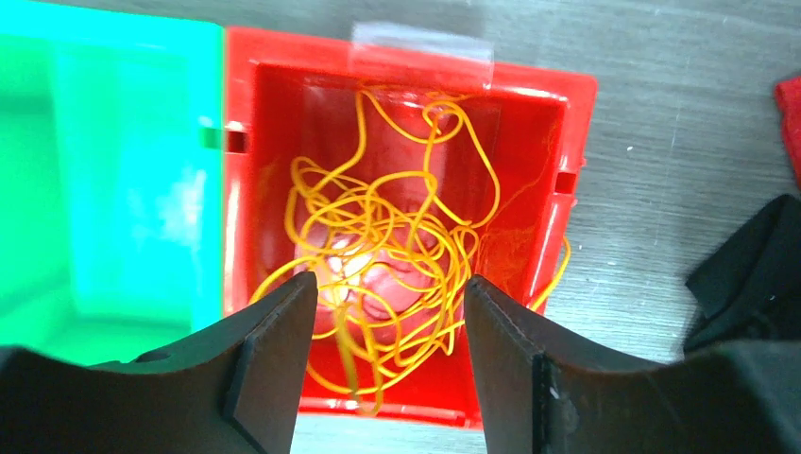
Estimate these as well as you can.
the red bin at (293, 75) sideways correction (metres) ... left by 0.032
range to the red bin (metres) ... 0.142
